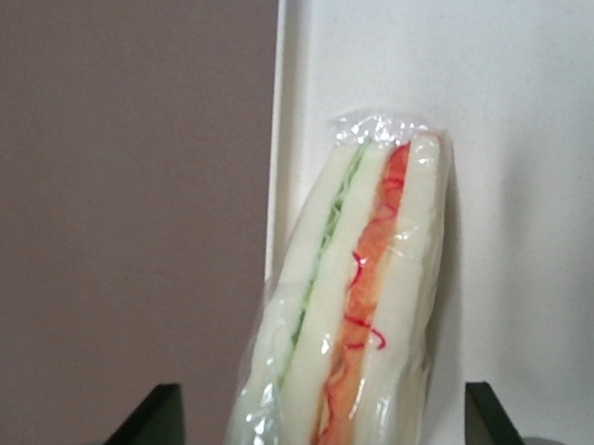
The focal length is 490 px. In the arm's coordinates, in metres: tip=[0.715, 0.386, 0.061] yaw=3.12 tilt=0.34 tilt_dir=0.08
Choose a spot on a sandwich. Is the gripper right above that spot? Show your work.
Sandwich: pixel (353, 335)
Where the gripper would land: (328, 388)
Offset right in the picture ~ 0.009 m
Offset up in the picture ~ 0.018 m
Picture right, in the arm's axes = (cos(yaw), sin(yaw)) = (cos(3.12), sin(3.12)) = (-1.000, 0.022)
Picture up, in the arm's axes = (-sin(yaw), cos(yaw)) = (-0.022, -1.000)
Move = offset right * picture right + offset up * picture up = 0.009 * (-1.000, 0.022) + 0.018 * (-0.022, -1.000) = (-0.009, -0.018) m
Goal = tip + move = (0.715, 0.386) + (-0.009, -0.018) = (0.706, 0.368) m
Distance to move = sqrt((-0.009)**2 + (-0.018)**2) = 0.02012 m
Lined up (within 0.02 m)? 0.02012 >= 0.02, so no
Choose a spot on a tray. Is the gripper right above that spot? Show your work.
Tray: pixel (580, 107)
Where the gripper would land: (328, 388)
Offset right in the picture ~ 0.075 m
Offset up in the picture ~ 0.088 m
Picture right, in the arm's axes = (cos(yaw), sin(yaw)) = (cos(3.12), sin(3.12)) = (-1.000, 0.022)
Picture up, in the arm's axes = (-sin(yaw), cos(yaw)) = (-0.022, -1.000)
Move = offset right * picture right + offset up * picture up = 0.075 * (-1.000, 0.022) + 0.088 * (-0.022, -1.000) = (-0.077, -0.086) m
Goal = tip + move = (0.715, 0.386) + (-0.077, -0.086) = (0.638, 0.300) m
Distance to move = sqrt((-0.077)**2 + (-0.086)**2) = 0.115 m
Lined up (within 0.02 m)? 0.115 >= 0.02, so no
